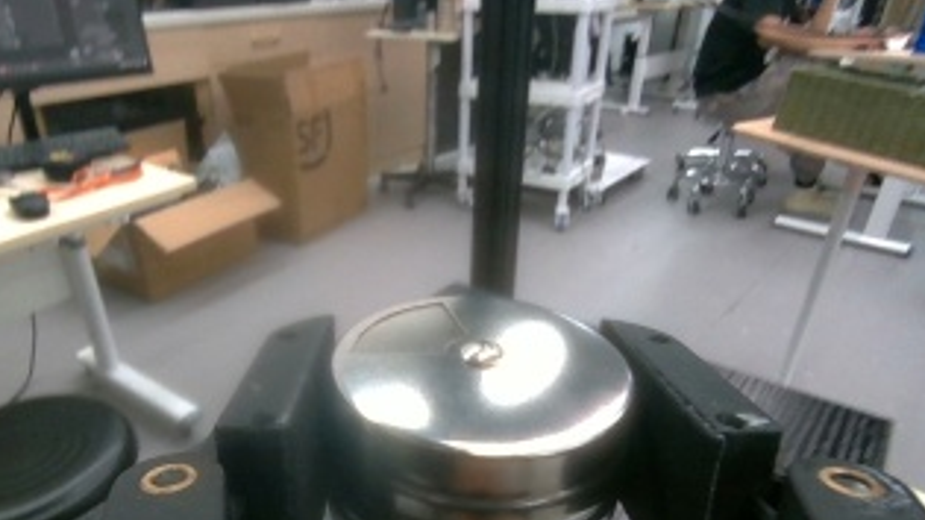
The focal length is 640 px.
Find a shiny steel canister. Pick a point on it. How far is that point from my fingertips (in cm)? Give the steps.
Where the fingertips would meet: pixel (457, 390), depth ≈ 11.4 cm
Shiny steel canister: pixel (483, 383), depth ≈ 7.4 cm
Forward = object depth − fingertip depth = 7.4 − 11.4 = -4.0 cm
Right of the fingertips ≈ 0.0 cm
Down from the fingertips ≈ -0.3 cm
Total distance = √(forward² + right² + down²) = √((-4.0)² + 0.0² + (-0.3)²) = 4.0 cm
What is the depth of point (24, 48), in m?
1.308
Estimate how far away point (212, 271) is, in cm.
230.9
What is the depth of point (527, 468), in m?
0.065
